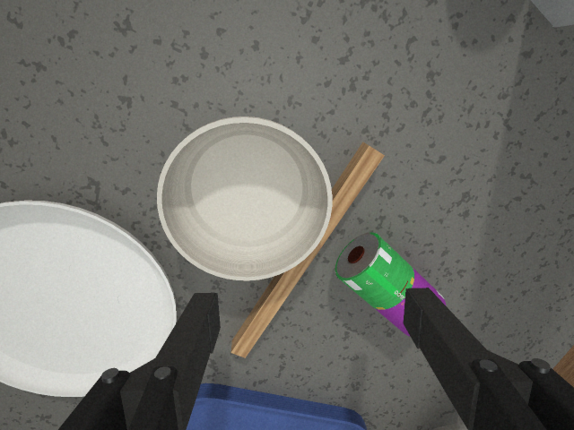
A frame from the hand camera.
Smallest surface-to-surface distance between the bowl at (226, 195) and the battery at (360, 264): 1 in
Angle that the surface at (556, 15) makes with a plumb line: 0°
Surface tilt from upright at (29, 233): 90°
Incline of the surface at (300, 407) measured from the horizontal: 90°
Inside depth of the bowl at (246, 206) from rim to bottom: 1 in
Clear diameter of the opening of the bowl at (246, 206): 3 in
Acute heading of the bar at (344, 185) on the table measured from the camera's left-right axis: 59°
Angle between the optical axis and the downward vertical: 23°
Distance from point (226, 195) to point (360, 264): 3 in
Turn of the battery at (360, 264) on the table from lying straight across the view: 44°
